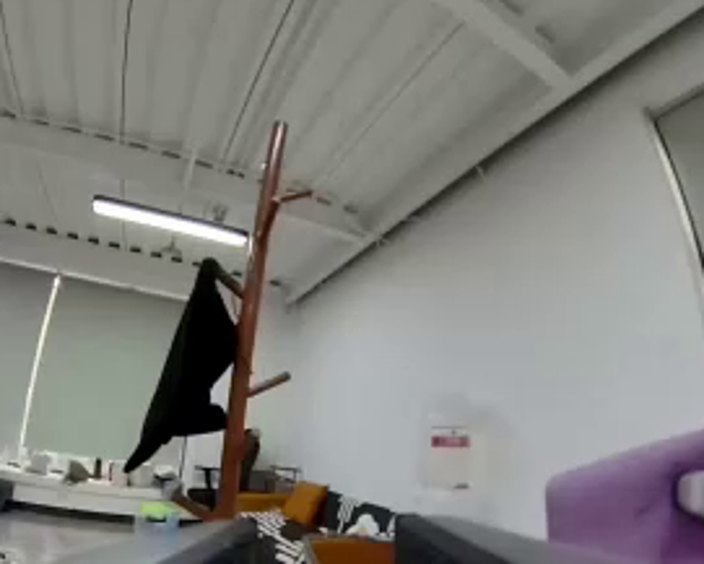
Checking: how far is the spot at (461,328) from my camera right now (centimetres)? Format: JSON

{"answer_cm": 224.2}

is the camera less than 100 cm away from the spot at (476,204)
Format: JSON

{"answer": false}

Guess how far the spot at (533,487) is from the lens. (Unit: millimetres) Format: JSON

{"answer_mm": 1516}

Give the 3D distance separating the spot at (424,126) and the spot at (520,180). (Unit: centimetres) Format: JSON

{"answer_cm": 65.0}

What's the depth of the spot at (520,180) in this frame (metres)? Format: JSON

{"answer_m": 2.134}

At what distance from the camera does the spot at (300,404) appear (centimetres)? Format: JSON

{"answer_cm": 387.0}

